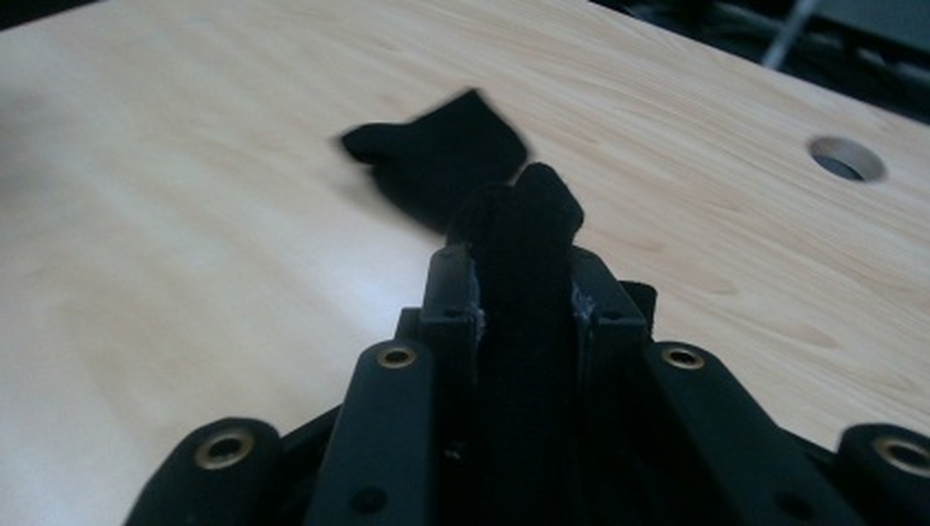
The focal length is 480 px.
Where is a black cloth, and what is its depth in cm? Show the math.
Location: (452, 152)
Edges: (384, 194), (486, 104)
Span in pixels = sqrt((486 - 384)^2 + (194 - 104)^2) = 136 px
Real span ≈ 8.1 cm
Depth = focal length * real span / span in pixels = 480 * 8.1 / 136 = 28.6 cm
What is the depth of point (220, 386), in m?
0.20
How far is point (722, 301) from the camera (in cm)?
24.6
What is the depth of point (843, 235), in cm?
28.2
